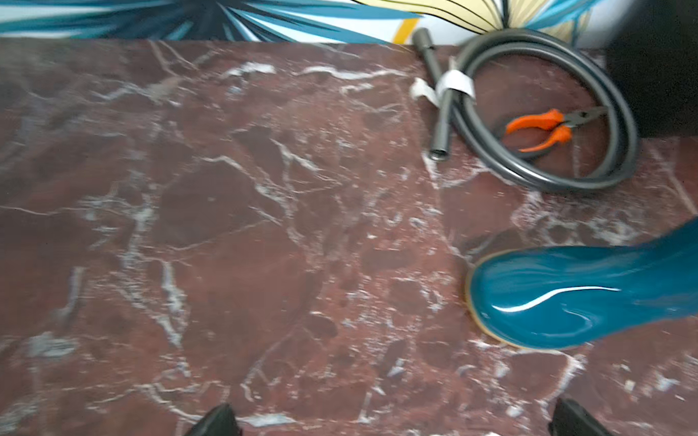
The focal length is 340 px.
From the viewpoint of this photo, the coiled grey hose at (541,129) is 38.2cm away.
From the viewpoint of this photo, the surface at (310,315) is 29.9cm away.
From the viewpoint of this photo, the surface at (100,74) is 38.2cm away.
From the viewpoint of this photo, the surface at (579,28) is 42.7cm away.
